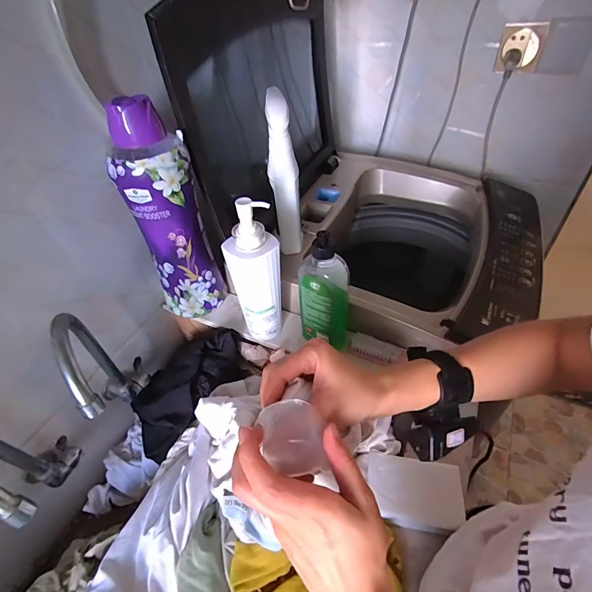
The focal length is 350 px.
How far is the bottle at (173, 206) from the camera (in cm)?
54.5
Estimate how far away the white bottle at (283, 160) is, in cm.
60.1
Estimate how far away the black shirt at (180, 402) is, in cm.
59.7
